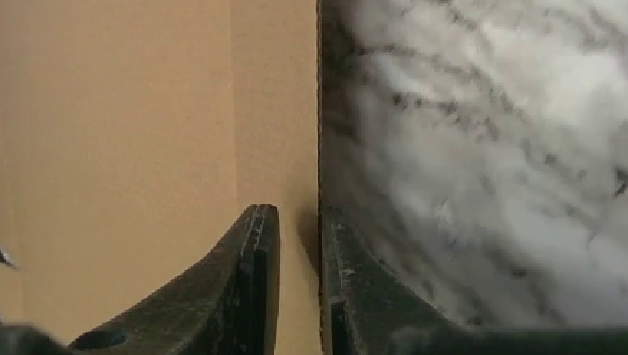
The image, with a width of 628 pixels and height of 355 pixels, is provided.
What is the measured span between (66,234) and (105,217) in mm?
55

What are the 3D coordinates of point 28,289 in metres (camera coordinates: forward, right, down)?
(0.398, -0.180, 0.070)

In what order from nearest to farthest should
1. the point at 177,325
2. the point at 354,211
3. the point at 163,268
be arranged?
1. the point at 177,325
2. the point at 354,211
3. the point at 163,268

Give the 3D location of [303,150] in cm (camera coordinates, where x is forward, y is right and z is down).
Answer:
(16.9, -0.3, -0.8)

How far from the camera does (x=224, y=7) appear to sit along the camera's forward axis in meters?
0.188

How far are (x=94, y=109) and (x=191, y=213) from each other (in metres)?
0.081

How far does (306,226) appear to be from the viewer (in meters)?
0.174

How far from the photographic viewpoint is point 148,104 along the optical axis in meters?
0.235

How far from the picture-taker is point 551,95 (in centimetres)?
12.2

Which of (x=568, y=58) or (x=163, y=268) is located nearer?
(x=568, y=58)

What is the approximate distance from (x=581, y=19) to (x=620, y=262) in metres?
0.047

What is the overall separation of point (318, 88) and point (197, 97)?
0.063 m

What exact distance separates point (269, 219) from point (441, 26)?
0.186ft

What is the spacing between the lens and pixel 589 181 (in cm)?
12.0

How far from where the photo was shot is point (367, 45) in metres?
0.154

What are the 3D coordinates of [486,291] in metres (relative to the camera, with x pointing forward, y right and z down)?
(0.143, 0.039, 0.026)

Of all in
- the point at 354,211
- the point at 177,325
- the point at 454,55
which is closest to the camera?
the point at 177,325

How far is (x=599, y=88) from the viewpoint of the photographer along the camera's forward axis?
0.114 m

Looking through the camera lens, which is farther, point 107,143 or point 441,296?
point 107,143

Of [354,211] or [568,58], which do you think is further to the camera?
[354,211]

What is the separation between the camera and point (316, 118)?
0.532 feet

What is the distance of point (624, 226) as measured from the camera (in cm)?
11.7

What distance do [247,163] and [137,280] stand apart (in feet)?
0.363
